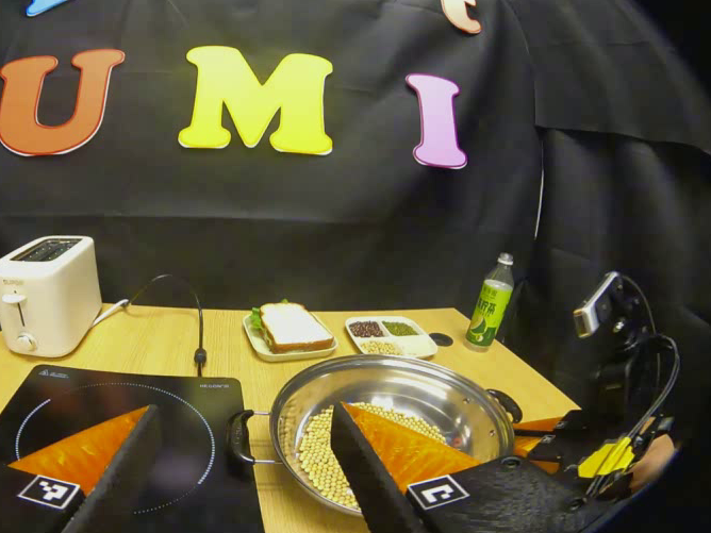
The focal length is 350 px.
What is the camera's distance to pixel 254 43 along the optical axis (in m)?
0.59

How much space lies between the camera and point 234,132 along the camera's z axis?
63.3 centimetres

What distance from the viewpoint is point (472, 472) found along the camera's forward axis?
79 millimetres

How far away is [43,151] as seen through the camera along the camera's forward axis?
0.44 metres

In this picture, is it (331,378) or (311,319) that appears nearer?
(331,378)

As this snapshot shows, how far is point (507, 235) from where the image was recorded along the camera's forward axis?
879 millimetres

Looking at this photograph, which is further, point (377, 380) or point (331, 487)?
point (377, 380)

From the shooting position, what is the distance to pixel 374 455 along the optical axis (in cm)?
10.0

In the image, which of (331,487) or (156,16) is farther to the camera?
(156,16)

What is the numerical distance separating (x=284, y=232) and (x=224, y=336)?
0.992 ft

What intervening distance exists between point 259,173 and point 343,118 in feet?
0.80

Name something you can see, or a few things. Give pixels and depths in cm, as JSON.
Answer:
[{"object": "black induction cooktop", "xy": [188, 455], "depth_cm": 22.6}, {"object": "steel pot", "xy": [399, 400], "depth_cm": 37.6}, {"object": "sandwich", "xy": [291, 329], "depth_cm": 52.1}, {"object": "white toaster", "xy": [45, 294], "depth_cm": 29.5}]

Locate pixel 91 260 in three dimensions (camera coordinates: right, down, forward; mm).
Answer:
(-438, -12, 445)

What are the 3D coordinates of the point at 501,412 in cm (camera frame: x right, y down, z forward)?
(17.3, 17.4, 31.9)

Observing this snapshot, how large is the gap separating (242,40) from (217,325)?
70.5cm

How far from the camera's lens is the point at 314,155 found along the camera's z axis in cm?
70.5

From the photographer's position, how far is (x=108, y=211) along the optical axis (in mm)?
547

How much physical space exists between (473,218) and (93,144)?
907 mm
